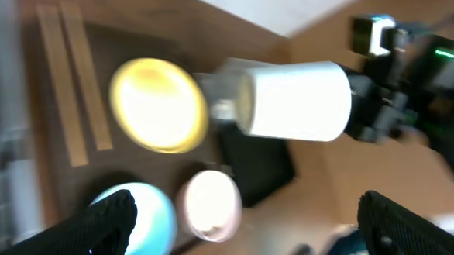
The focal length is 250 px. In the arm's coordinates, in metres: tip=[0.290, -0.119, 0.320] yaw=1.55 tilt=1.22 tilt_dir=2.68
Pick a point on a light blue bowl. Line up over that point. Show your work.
Light blue bowl: at (153, 236)
Going straight down, the gripper lands at: (17, 247)
Error right in the image: about 0.155 m
Error up in the image: about 0.024 m
Image right, in the arm's axes = (cos(yaw), sin(yaw)) = (cos(1.55), sin(1.55)) = (0.021, 1.000)
Image up, in the arm's axes = (-sin(yaw), cos(yaw)) = (-1.000, 0.021)
Move = error right * image right + error up * image up = 0.155 * (0.021, 1.000) + 0.024 * (-1.000, 0.021) = (-0.021, 0.156) m
Goal = tip + move = (0.290, -0.119) + (-0.021, 0.156) = (0.269, 0.037) m
Distance to move = sqrt((-0.021)^2 + 0.156^2) = 0.157 m
Lined up before the move (within 0.02 m)? 0.157 >= 0.02, so no
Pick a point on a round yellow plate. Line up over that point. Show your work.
Round yellow plate: at (158, 101)
Going straight down, the gripper lands at: (17, 247)
Error right in the image: about 0.119 m
Error up in the image: about 0.259 m
Image right, in the arm's axes = (cos(yaw), sin(yaw)) = (cos(1.55), sin(1.55)) = (0.021, 1.000)
Image up, in the arm's axes = (-sin(yaw), cos(yaw)) = (-1.000, 0.021)
Move = error right * image right + error up * image up = 0.119 * (0.021, 1.000) + 0.259 * (-1.000, 0.021) = (-0.257, 0.124) m
Goal = tip + move = (0.290, -0.119) + (-0.257, 0.124) = (0.033, 0.005) m
Distance to move = sqrt((-0.257)^2 + 0.124^2) = 0.285 m
Lined up before the move (within 0.02 m)? 0.285 >= 0.02, so no
